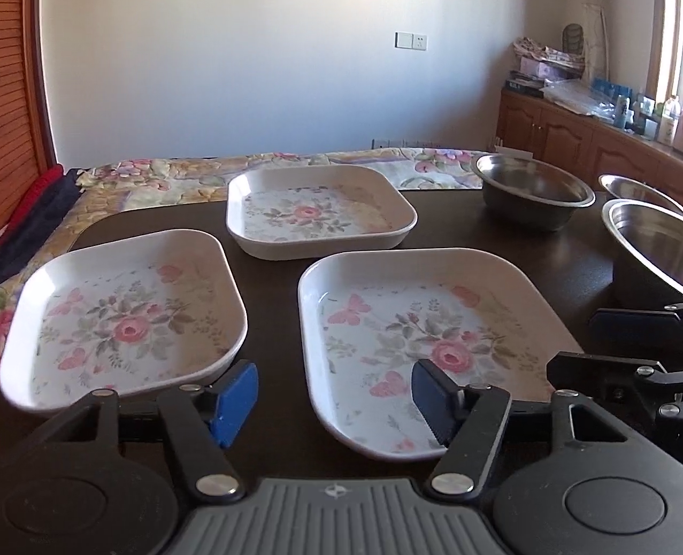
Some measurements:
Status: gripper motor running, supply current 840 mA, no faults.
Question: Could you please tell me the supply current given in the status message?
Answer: 840 mA

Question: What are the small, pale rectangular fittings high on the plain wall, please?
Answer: A wall switch and socket.

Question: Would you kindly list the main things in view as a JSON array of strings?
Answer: ["white floral trays", "metal bowls", "dark table", "floral bedspread", "wooden cabinets", "bottles", "wall switch and socket", "black gripper"]

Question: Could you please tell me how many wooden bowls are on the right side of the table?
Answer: The bowls are metal; three are visible.

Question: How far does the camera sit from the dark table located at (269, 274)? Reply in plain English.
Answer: The dark table located at (269, 274) lies at roughly 0.265 m from the camera.

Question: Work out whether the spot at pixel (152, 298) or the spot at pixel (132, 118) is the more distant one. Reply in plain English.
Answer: Between the spot at pixel (152, 298) and the spot at pixel (132, 118), the one lying at greater depth is the spot at pixel (132, 118).

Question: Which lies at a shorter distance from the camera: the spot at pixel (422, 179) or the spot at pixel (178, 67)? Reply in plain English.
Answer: Between the spot at pixel (422, 179) and the spot at pixel (178, 67), the one more in the foreground is the spot at pixel (422, 179).

